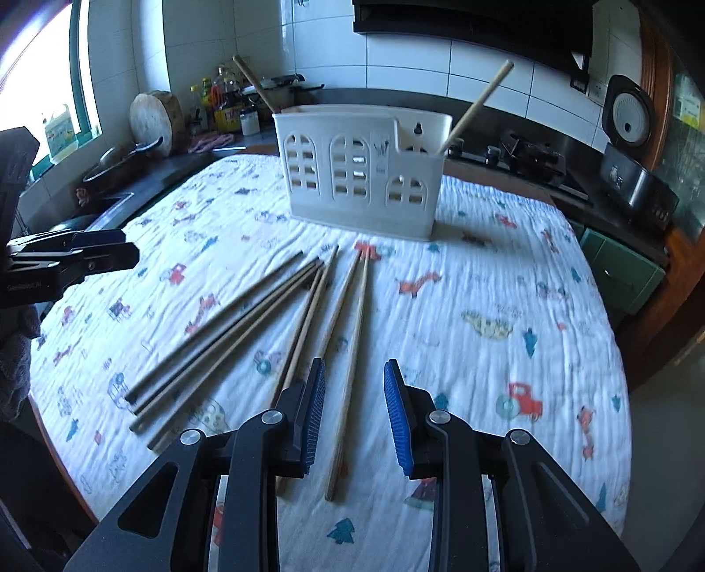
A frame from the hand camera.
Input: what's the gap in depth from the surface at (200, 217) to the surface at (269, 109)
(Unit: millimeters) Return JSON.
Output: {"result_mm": 474}
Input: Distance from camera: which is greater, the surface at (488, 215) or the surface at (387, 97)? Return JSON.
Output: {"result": "surface at (387, 97)"}
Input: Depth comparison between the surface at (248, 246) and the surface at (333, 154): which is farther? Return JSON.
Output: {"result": "surface at (248, 246)"}
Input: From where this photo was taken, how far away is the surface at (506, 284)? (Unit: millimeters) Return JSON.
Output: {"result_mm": 259}
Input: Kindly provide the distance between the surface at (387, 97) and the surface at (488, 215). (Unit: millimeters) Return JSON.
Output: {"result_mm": 842}
